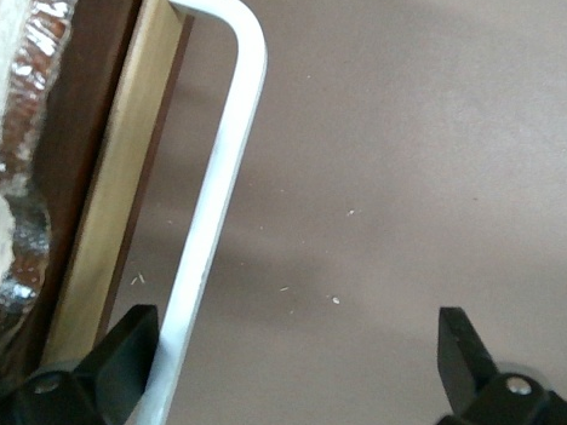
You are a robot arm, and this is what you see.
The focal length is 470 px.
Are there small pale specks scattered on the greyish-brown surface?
Yes, there are a few.

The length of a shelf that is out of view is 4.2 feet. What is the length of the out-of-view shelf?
4.2 feet

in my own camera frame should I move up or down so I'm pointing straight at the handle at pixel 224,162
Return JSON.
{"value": "up"}

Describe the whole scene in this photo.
A pale rod with a curved top runs down past a light wooden strip and a dark brown edge, with shiny clear wrapping at the far left. Behind them is a plain greyish-brown surface with a few small pale specks on it. Two black gripper fingers poke in from the bottom corners.

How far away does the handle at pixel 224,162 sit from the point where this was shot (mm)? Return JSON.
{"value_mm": 137}

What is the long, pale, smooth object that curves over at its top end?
It is a white bent rod that looks like a handle.

